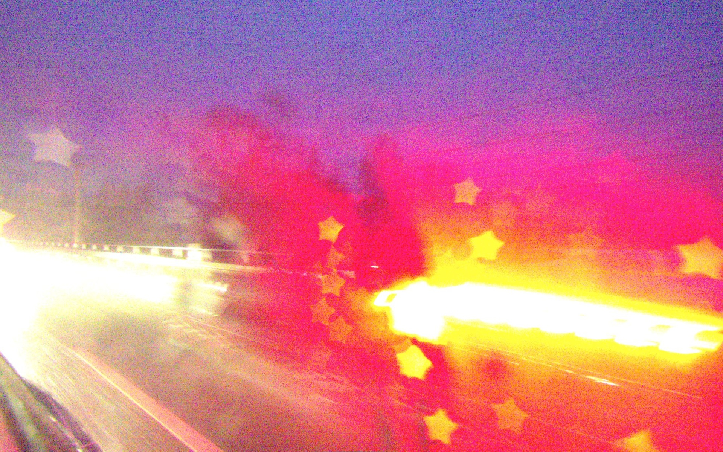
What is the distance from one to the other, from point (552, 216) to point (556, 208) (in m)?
0.10

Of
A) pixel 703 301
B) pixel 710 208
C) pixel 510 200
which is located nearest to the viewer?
pixel 703 301

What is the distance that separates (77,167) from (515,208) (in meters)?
35.9

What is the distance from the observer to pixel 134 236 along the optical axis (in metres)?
67.2

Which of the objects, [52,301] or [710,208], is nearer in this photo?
[710,208]

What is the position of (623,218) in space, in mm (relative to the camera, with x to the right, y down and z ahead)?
(1442, -33, 2024)

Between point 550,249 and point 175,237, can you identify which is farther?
point 175,237

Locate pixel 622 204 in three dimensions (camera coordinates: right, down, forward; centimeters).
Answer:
(146, -11, 205)

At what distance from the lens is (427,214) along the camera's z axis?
296 centimetres

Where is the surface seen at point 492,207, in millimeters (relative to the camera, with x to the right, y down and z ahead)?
(917, -112, 2516)

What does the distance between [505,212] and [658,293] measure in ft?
2.91

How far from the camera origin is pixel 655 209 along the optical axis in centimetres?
196

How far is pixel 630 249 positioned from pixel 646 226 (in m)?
0.16

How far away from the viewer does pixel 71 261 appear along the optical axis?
23926 mm

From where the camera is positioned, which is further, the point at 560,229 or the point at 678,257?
the point at 560,229

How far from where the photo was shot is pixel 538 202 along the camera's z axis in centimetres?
233

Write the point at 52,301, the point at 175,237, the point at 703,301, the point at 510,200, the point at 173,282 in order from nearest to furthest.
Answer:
the point at 703,301
the point at 510,200
the point at 52,301
the point at 173,282
the point at 175,237

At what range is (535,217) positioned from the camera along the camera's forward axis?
2267 mm

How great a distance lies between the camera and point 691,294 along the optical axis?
172 centimetres

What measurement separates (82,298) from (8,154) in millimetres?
7059

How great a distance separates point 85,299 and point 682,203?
35.0 feet

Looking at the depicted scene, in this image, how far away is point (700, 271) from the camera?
1.73m

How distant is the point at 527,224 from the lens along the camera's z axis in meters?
2.24
